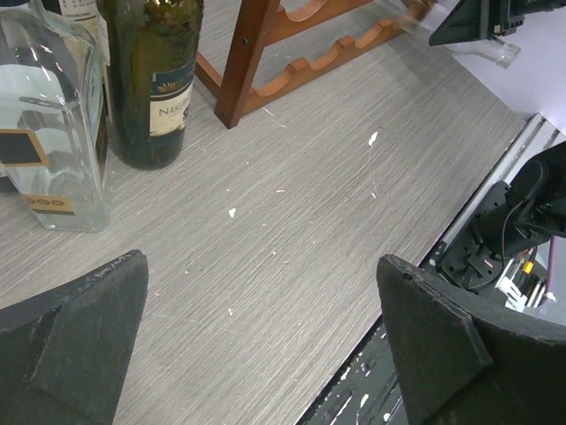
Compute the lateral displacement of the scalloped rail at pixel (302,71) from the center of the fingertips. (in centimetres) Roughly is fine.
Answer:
5 cm to the right.
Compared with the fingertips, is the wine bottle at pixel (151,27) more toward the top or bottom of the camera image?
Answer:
Top.
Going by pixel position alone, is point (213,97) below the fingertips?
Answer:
No.
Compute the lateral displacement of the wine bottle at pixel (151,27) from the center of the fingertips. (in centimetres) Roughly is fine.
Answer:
8 cm to the left.
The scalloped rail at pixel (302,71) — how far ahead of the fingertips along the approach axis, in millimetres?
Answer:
375 mm.
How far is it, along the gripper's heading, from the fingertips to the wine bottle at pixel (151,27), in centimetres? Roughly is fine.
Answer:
18 cm.
